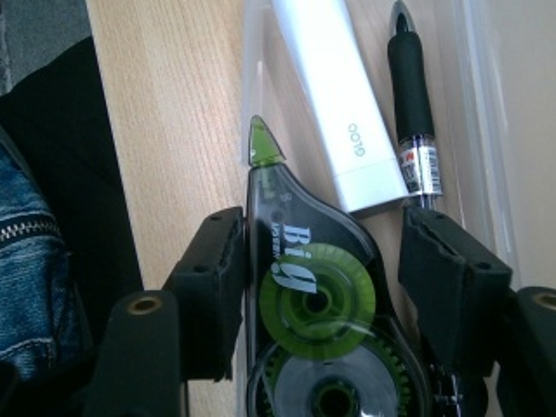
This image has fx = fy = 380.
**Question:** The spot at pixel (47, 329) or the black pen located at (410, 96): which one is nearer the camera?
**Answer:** the black pen located at (410, 96)

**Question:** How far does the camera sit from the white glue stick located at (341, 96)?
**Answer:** 11.5cm

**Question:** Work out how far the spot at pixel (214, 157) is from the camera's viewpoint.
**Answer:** 14.3cm

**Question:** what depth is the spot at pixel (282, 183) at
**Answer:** 9.8cm

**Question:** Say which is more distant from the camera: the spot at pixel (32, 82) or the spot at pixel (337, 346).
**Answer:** the spot at pixel (32, 82)

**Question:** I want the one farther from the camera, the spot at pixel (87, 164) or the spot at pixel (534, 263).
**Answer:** the spot at pixel (87, 164)

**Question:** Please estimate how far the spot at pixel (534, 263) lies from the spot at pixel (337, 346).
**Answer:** 7.3cm

